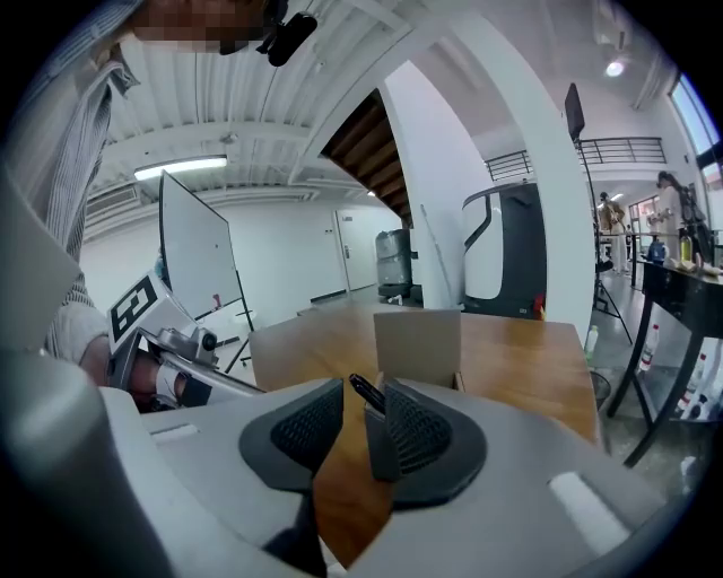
Along the optical axis, the point at (346,247) lies beyond the slim dark pen @ (364,392) by 12.5 feet.
In camera coordinates, the point at (259,266) has a depth of 9.5 feet.
Of the point at (505,396) and the point at (347,225), the one nearer the lens is the point at (505,396).
The range from the camera to the point at (318,289) is 11.8 feet.
The slim dark pen @ (364,392) lies at a distance from the point at (503,167) of about 23.9 feet.
The point at (346,247) and the point at (511,262) are 11.1 feet apart.
A string stretched from the point at (259,266) to the point at (347,225) would measure 7.1 feet.
Seen from the camera, the point at (511,262) lies at a depth of 3.0 feet.
